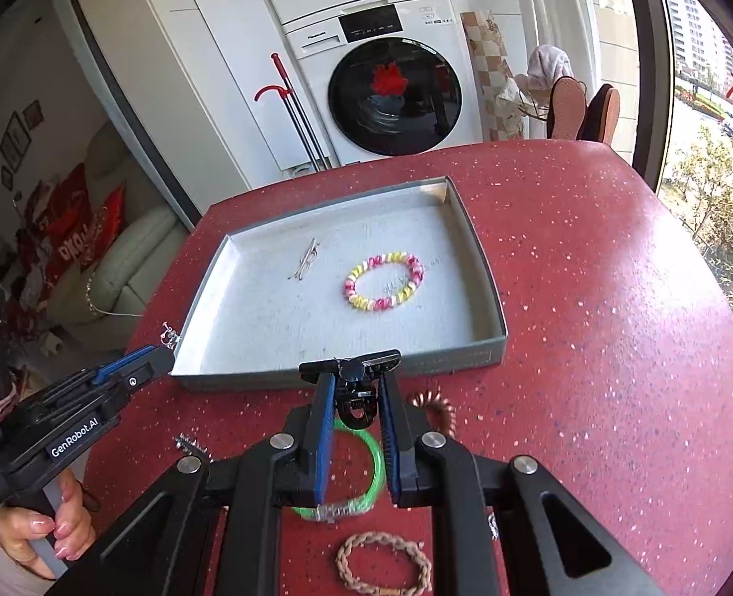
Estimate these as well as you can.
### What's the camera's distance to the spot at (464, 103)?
about 96.5 cm

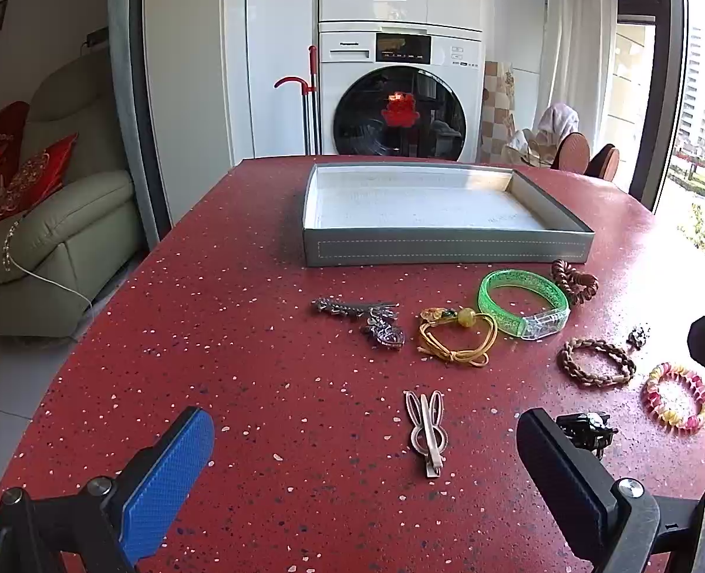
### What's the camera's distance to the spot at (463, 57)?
about 109.8 cm

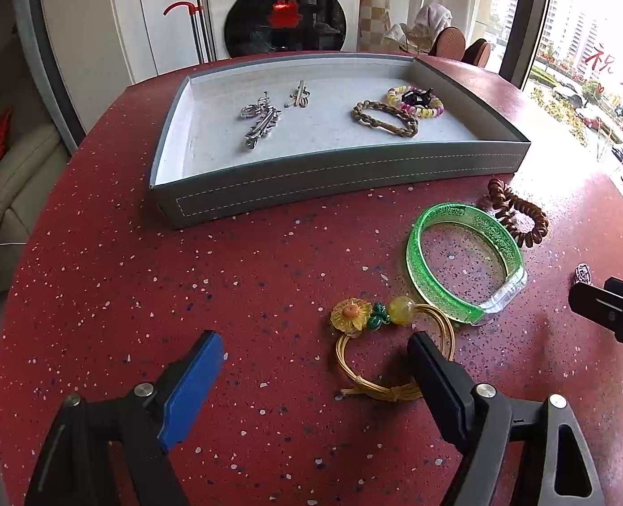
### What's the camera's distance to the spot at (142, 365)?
about 11.4 cm

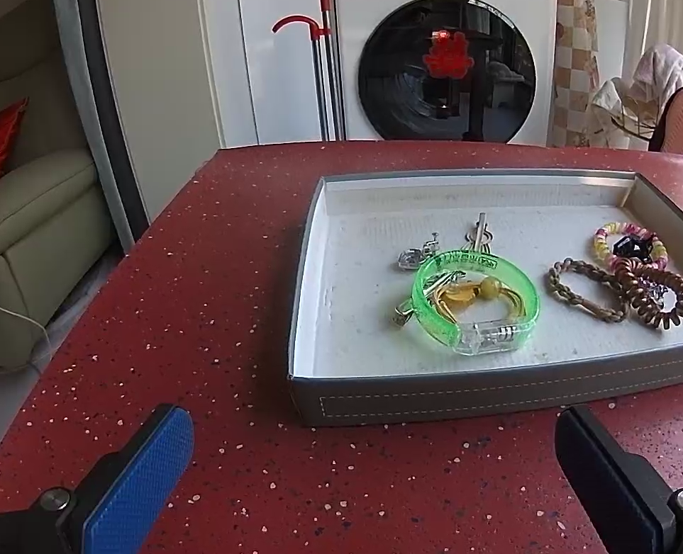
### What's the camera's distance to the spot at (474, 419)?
about 19.8 cm

